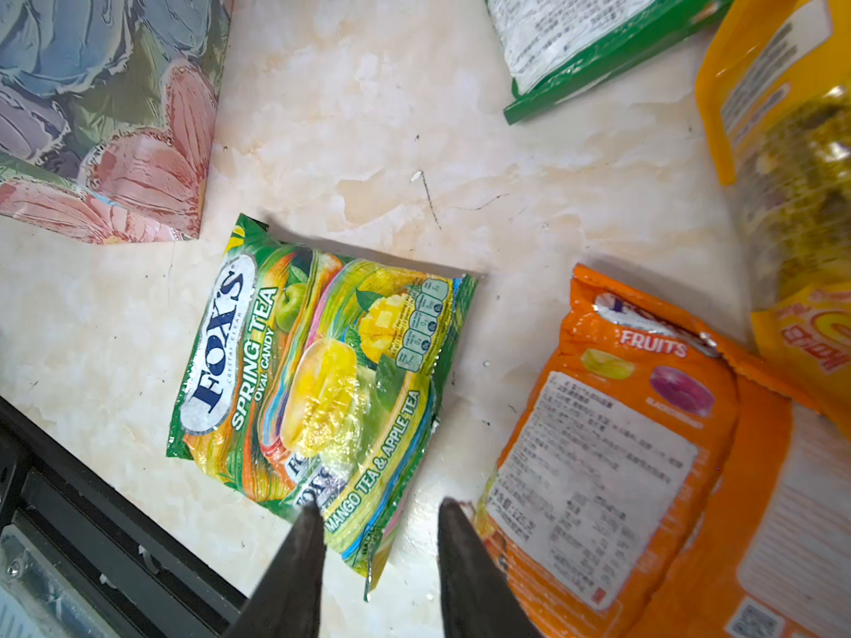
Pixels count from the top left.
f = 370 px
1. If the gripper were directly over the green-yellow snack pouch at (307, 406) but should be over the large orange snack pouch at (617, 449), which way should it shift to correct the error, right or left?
Right
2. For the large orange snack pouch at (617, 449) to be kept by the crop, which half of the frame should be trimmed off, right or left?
Left
